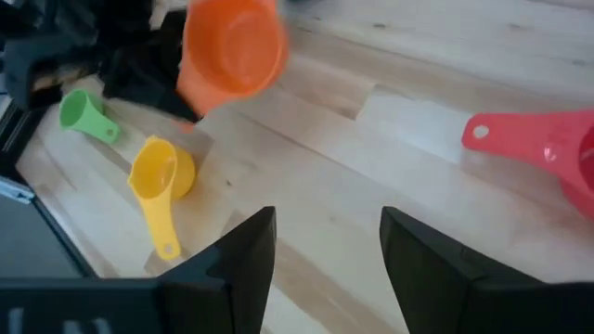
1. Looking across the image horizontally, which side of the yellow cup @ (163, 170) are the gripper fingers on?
right
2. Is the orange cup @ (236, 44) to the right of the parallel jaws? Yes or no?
No
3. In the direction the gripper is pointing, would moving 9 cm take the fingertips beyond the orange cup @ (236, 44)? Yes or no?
No
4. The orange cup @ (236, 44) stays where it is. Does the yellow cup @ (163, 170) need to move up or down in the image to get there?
up
